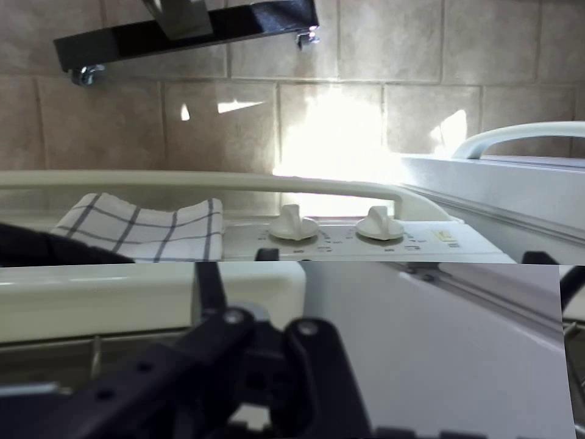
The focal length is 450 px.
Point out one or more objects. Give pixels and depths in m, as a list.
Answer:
- towel [147,225]: 0.440 m

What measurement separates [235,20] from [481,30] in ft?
2.373

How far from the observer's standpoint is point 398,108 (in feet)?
4.238

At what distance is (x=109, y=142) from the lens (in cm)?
121.6

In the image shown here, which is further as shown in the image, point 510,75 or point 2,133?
point 510,75

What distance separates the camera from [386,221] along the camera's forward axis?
441 millimetres

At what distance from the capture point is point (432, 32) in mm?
1269

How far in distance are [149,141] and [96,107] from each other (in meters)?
0.153

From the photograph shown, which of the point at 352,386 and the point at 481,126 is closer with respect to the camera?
the point at 352,386

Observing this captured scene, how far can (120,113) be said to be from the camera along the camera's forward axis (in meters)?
1.207

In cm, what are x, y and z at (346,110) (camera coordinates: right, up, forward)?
(15.5, 31.3, 127.3)

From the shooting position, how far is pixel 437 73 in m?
1.289

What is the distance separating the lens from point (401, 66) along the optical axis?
1273 mm

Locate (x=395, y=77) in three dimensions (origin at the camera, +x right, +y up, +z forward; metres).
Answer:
(0.298, 0.410, 1.276)

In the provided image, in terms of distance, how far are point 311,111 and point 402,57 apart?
0.306 meters

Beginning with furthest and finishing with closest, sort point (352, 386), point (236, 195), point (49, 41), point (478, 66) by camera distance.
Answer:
1. point (478, 66)
2. point (49, 41)
3. point (236, 195)
4. point (352, 386)

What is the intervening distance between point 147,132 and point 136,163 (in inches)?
3.51

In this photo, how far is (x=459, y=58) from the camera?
4.232 ft
